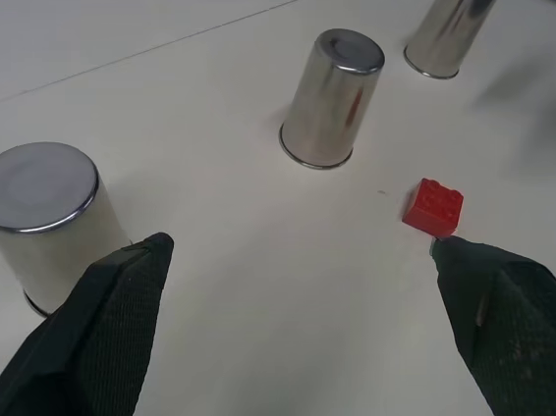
From where this photo was taken, how far away is pixel [533, 303]? Roughly is fine. about 6cm
If I drew a straight line from pixel [462, 254] to pixel [30, 237], how long would it be? Roughly is fine. about 15cm
Okay, pixel [467, 25] versus pixel [61, 155]: which one's closer to the camera? pixel [61, 155]
Okay, pixel [462, 254] versus pixel [59, 261]: which one's closer to the camera? pixel [462, 254]
distance camera pixel [30, 237]
Roughly is fine. about 14cm
Distance from pixel [533, 303] to pixel [59, 261]? Roughly is fine. about 16cm
Checking: how far is pixel [61, 155] from pixel [507, 315]? Roughly is fine. about 16cm
Could you estimate how far pixel [507, 315] is from the camera? Roughly is fine. about 7cm
